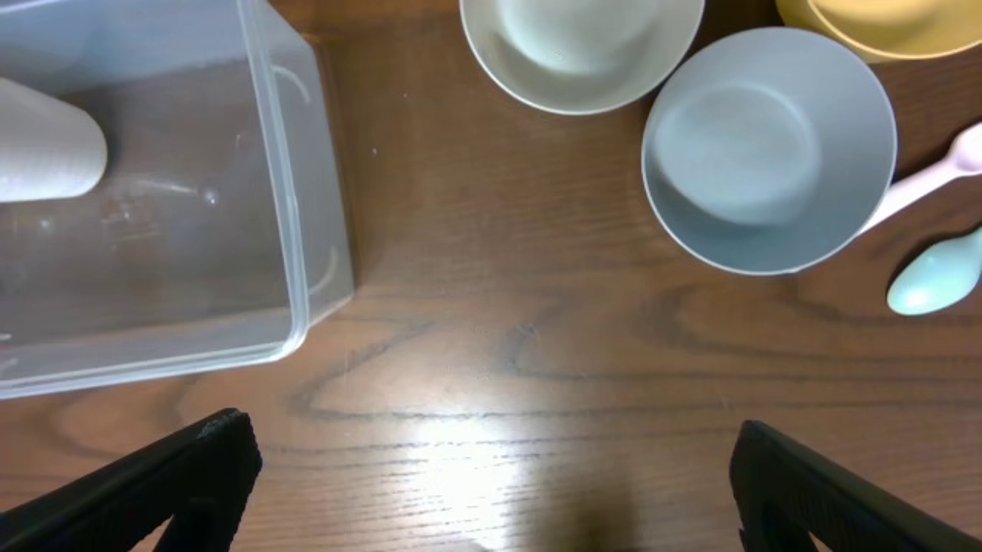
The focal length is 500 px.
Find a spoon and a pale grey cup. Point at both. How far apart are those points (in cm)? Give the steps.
Spoon: pixel (936, 282), depth ≈ 27.5 cm
Pale grey cup: pixel (769, 151), depth ≈ 28.4 cm
Difference in the image plane ≈ 11.7 cm
Depth difference = 28.4 - 27.5 = 0.9 cm
Total distance = sqrt(difference in the image plane^2 + depth difference^2) = sqrt(11.7^2 + 0.9^2) = 11.7 cm
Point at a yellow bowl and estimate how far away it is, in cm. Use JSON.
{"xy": [892, 29], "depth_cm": 27.2}
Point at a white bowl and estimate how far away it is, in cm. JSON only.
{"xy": [577, 54], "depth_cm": 29.0}
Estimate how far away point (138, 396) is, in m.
0.338
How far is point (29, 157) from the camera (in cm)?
26.5
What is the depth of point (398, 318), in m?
0.316
